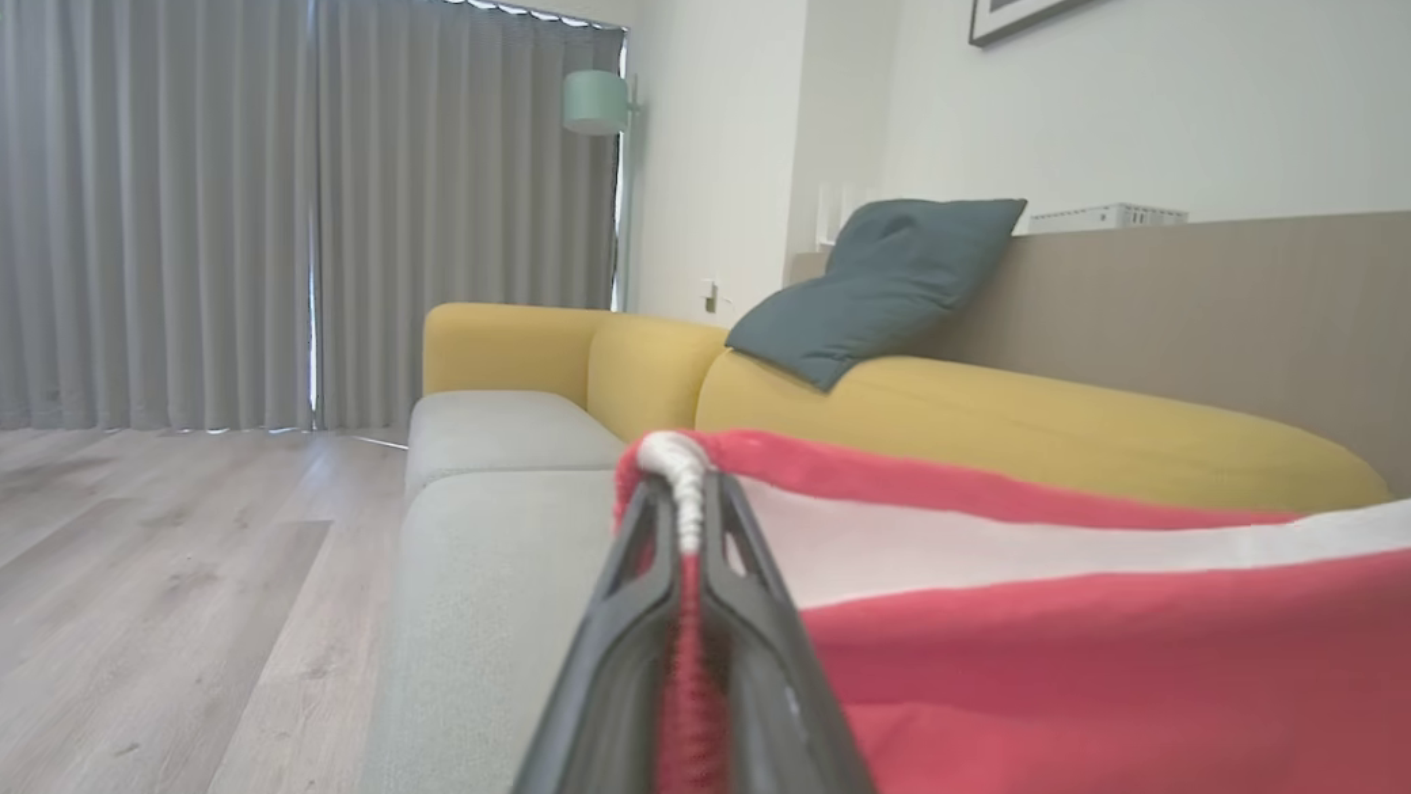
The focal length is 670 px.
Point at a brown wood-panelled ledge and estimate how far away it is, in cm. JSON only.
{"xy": [1312, 311], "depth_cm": 67.5}
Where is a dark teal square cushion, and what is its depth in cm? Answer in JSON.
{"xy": [890, 291], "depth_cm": 108.8}
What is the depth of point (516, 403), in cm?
221.3
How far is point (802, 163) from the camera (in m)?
1.754
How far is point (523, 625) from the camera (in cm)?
76.6
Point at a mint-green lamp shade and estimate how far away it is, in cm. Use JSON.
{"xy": [594, 102], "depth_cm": 283.1}
